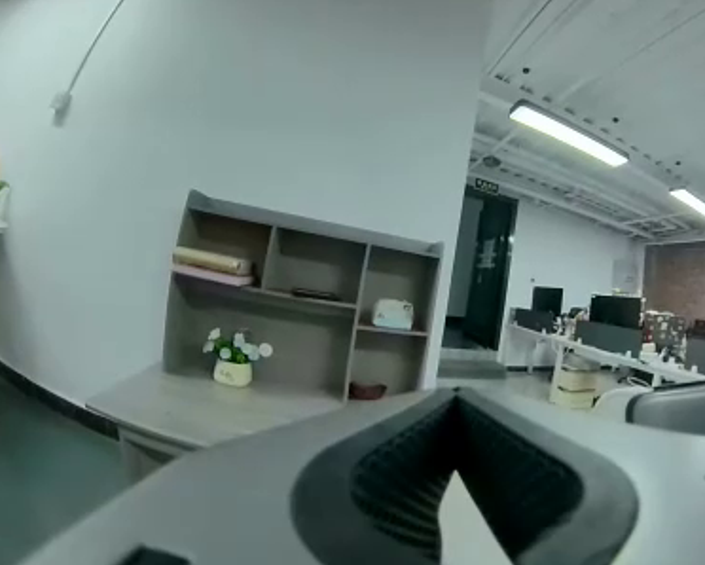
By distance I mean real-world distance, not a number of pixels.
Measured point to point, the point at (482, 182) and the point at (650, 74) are 2.176 m apart.
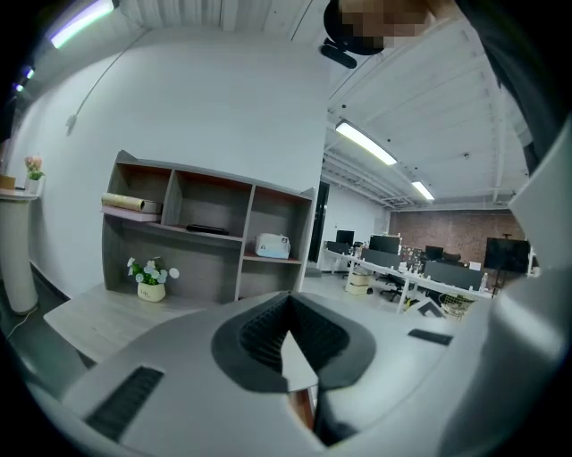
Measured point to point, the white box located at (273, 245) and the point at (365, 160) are 3.083 m apart.
